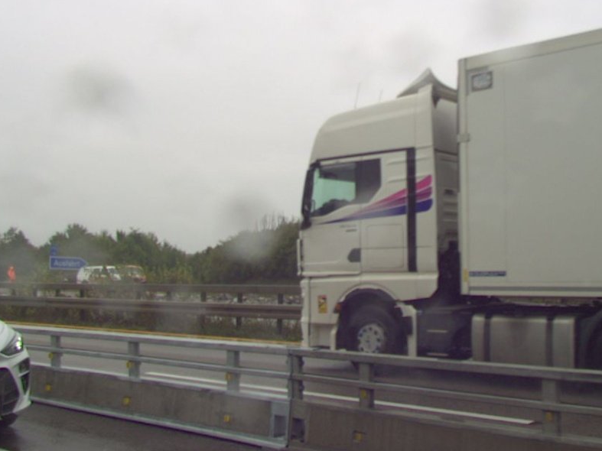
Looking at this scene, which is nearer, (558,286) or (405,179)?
(558,286)

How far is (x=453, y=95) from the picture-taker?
383 inches

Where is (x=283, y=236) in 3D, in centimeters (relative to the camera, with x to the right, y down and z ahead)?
(-130, 85, 5975)

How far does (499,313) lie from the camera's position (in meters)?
8.94

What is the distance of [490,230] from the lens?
29.9 feet

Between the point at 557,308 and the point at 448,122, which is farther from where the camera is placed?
the point at 448,122

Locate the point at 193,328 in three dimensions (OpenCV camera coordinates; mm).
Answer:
(-2728, 2569, 19549)

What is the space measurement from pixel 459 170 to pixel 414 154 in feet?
2.57

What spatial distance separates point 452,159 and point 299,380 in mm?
3488

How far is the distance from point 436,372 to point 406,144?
306 centimetres

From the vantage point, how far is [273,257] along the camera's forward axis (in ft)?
189

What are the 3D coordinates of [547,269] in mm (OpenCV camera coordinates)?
(2840, 491, 8679)

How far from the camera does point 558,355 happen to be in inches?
328

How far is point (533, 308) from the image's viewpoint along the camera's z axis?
8.82 meters

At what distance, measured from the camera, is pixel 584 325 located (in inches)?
328

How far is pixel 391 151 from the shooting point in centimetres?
1026

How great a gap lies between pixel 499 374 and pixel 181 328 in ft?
36.2

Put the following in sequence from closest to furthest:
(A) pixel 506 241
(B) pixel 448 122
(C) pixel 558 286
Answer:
(C) pixel 558 286, (A) pixel 506 241, (B) pixel 448 122

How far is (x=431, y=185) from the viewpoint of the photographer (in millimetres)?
9666

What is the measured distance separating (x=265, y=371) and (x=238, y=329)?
266 inches

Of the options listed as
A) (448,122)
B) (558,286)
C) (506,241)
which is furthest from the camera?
(448,122)

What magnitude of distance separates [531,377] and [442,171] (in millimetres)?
2819

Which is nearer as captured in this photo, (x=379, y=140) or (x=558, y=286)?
(x=558, y=286)
